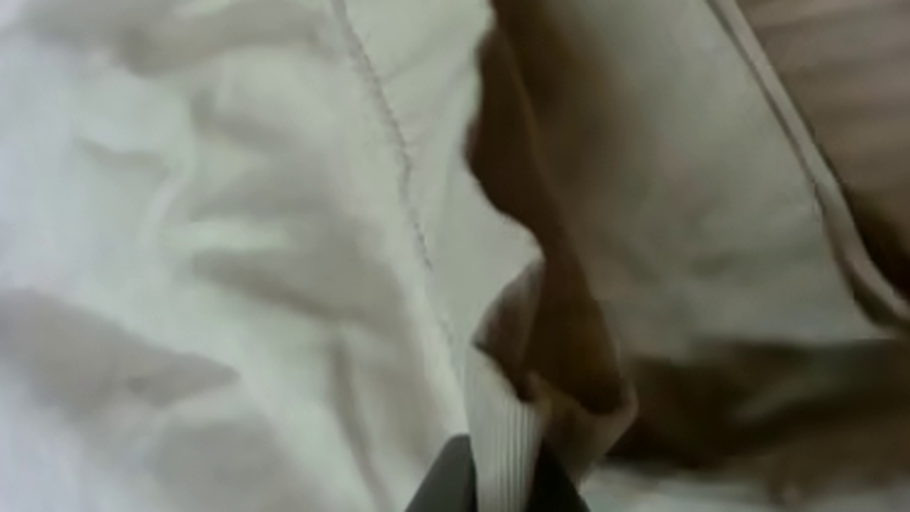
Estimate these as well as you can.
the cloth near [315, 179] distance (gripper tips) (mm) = 142
